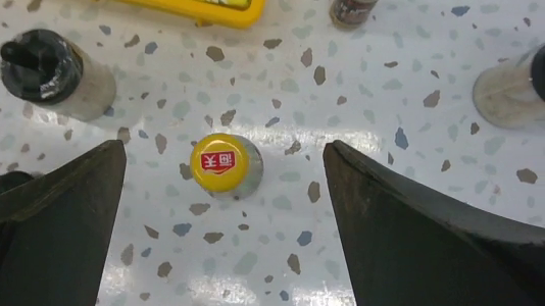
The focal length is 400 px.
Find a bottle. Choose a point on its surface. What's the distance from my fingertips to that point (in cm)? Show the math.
Where the fingertips would meet: pixel (222, 148), depth ≈ 14.9 cm
Bottle: pixel (47, 72), depth ≈ 32.2 cm
Forward = object depth − fingertip depth = 32.2 − 14.9 = 17.3 cm
Right of the fingertips ≈ -14.3 cm
Down from the fingertips ≈ -4.0 cm
Straight-line distance = √(forward² + right² + down²) = √(17.3² + (-14.3)² + (-4.0)²) = 22.8 cm
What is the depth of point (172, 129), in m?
0.42
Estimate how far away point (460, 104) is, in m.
0.41
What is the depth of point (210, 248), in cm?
39.4
